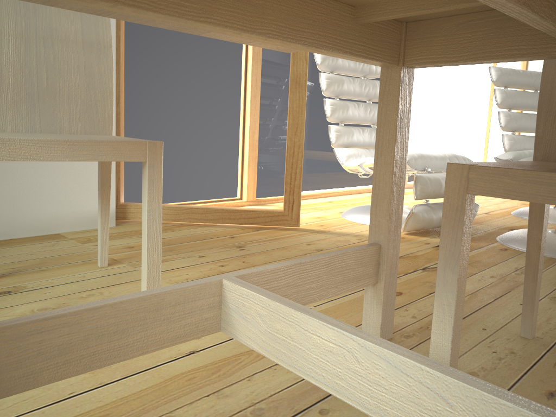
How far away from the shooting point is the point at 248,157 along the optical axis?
2.30 m

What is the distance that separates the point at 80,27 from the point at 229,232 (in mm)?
1099

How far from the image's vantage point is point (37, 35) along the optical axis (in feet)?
4.48

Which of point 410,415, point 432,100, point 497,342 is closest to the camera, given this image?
point 410,415

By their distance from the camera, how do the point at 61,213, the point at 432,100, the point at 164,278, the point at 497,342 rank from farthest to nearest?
the point at 432,100 → the point at 61,213 → the point at 164,278 → the point at 497,342

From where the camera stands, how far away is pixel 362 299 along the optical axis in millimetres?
1404

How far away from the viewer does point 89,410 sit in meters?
0.81

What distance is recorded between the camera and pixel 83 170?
6.85 feet

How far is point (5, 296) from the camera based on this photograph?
1298mm

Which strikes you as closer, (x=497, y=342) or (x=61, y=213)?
(x=497, y=342)

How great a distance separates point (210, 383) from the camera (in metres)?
0.91

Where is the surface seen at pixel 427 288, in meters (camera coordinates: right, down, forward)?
(0.48, 0.30, 1.54)

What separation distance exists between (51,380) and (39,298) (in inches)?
29.9

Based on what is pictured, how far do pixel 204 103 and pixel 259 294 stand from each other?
1665mm

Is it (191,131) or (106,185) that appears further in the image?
(191,131)

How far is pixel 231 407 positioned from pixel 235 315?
0.19m

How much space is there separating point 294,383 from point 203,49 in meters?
1.70

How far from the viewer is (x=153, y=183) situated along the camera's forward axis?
1196 millimetres

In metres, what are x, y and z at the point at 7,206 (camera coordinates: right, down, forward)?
(-1.06, 0.05, 1.89)

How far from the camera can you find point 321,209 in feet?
9.75

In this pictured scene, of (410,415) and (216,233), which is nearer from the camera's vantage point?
(410,415)

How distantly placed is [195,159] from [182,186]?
0.15 metres

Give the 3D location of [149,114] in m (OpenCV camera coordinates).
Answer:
(-0.60, -0.37, 2.26)
